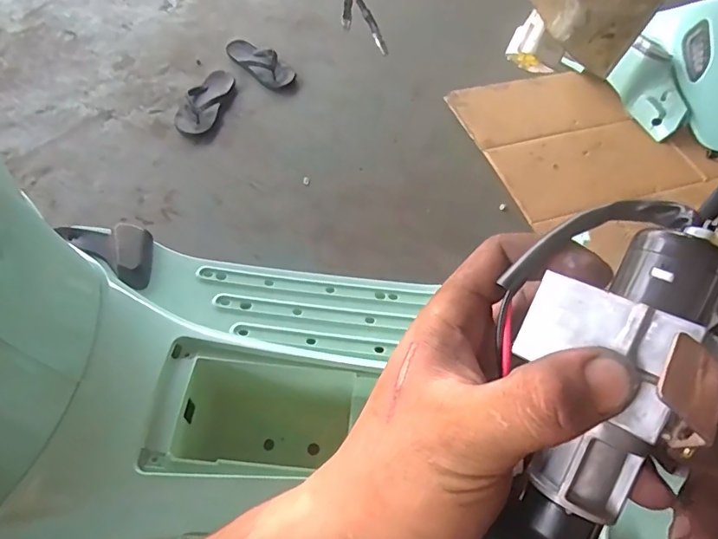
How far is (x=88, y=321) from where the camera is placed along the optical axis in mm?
452

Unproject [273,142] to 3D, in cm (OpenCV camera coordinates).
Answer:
(-21.4, -31.7, 124.5)

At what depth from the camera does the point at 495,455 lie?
0.471ft

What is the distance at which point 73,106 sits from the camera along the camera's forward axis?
133.1 cm

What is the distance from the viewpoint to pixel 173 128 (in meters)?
1.268

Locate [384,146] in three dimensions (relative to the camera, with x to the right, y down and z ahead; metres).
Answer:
(0.063, -0.308, 1.253)

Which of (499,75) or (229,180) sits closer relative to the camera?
(229,180)

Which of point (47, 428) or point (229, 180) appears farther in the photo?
point (229, 180)

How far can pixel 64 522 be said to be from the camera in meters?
0.420

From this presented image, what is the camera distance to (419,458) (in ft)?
0.506

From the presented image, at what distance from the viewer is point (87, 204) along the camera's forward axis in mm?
1113

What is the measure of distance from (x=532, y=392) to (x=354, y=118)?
124.4 centimetres

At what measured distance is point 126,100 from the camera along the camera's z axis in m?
1.347

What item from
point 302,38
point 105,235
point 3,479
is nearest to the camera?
point 3,479

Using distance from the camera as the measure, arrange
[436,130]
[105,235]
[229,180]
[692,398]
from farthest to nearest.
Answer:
[436,130] > [229,180] > [105,235] > [692,398]

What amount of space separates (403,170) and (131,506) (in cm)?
93.7

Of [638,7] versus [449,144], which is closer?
[638,7]

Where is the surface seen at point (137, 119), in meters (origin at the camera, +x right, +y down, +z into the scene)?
(-0.570, -0.386, 1.281)

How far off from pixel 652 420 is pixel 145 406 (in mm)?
428

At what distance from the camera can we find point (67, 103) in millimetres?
1338

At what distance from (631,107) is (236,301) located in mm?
1153

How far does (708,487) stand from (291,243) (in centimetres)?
97.0

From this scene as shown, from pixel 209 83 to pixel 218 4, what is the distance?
50.2 cm
